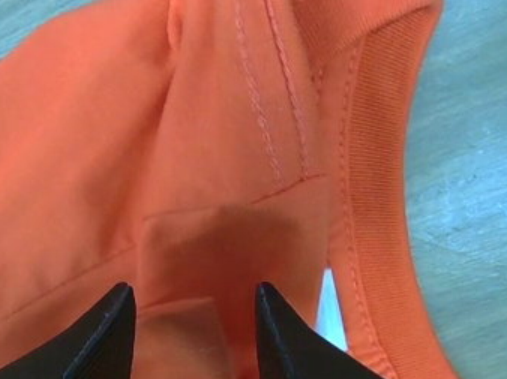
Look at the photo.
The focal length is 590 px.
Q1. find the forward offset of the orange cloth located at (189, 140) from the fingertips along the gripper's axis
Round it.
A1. approx. 3 cm

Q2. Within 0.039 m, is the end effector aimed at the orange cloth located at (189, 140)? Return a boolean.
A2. true

